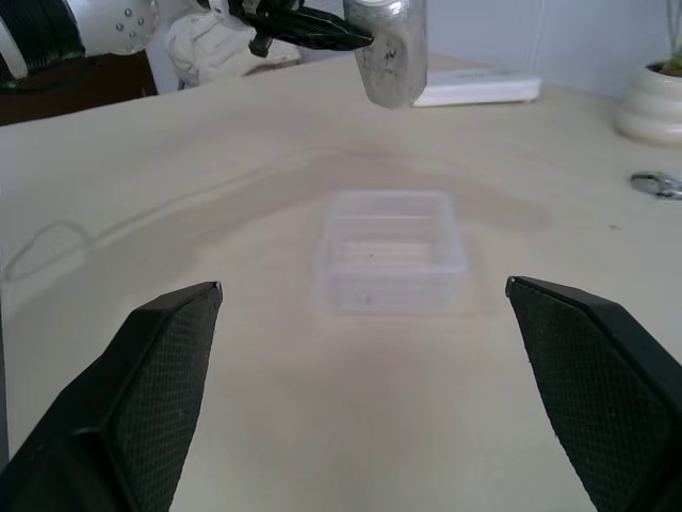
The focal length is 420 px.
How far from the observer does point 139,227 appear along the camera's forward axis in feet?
1.338

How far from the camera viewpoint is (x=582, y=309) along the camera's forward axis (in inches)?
2.89

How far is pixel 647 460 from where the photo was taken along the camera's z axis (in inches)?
2.30

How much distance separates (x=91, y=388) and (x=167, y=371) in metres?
0.012

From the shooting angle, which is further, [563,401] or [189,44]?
[189,44]

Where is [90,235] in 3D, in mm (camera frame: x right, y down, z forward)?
(-240, -18, 402)

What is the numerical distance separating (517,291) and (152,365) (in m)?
0.079

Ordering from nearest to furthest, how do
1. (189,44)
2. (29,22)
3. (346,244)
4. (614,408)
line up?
(614,408), (29,22), (346,244), (189,44)

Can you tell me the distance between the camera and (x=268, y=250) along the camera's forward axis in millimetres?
365

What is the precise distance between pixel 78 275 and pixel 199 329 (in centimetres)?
33.1

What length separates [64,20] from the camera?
0.894 ft

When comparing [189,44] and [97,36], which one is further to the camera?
[189,44]

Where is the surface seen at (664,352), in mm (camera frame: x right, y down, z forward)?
(49, 15, 63)

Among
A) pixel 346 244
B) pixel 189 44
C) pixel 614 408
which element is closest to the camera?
pixel 614 408

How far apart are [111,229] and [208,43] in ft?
2.955

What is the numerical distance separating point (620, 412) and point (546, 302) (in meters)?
0.026

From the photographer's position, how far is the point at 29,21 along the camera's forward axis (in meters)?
0.263

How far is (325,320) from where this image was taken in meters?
0.294

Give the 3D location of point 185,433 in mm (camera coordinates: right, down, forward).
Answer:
(-28, 33, 77)

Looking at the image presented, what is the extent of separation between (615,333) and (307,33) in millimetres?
297

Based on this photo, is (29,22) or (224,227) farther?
(224,227)

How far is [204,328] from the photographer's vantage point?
8.9 cm

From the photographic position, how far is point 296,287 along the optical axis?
0.323 meters
